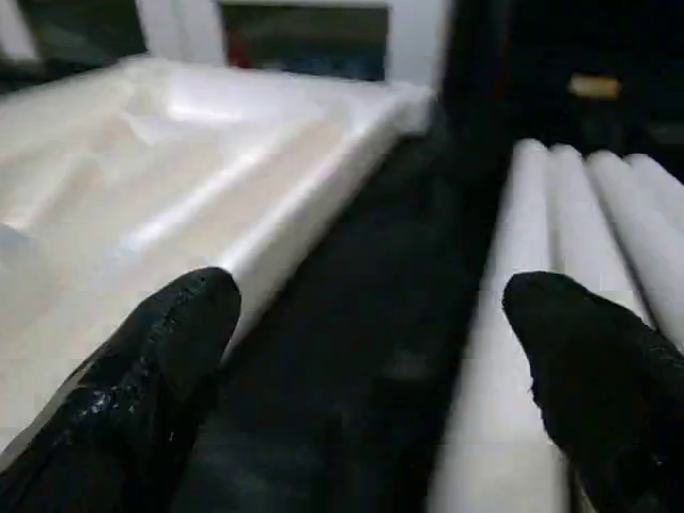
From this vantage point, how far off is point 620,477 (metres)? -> 0.065 metres
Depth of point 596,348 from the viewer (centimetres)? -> 7.1 centimetres
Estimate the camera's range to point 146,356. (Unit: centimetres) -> 6.8 centimetres
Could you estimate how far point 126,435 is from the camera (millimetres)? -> 61 millimetres
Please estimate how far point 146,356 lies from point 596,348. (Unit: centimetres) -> 7.4 centimetres
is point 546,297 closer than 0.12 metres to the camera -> Yep
